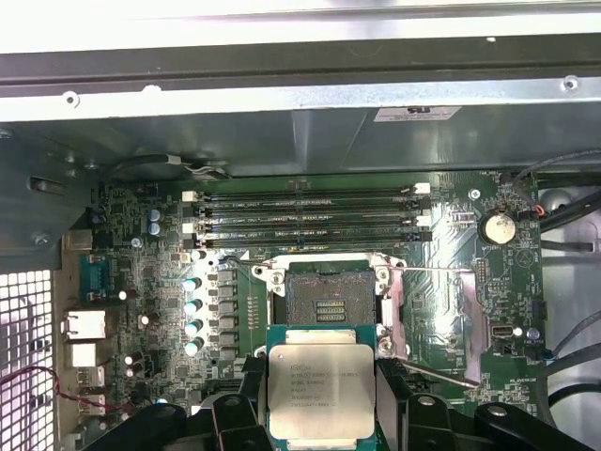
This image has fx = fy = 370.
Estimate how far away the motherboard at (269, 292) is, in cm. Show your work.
Actual size ≈ 30.8 cm
Edge pixels: (80, 292), (541, 292)
Size in pixels = 541 - 80 = 461 px
Distance = focal length × actual size / size in pixels = 370 × 30.8 / 461 = 24.7 cm
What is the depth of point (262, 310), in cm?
25.1
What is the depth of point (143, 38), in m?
0.105
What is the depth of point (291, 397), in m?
0.146
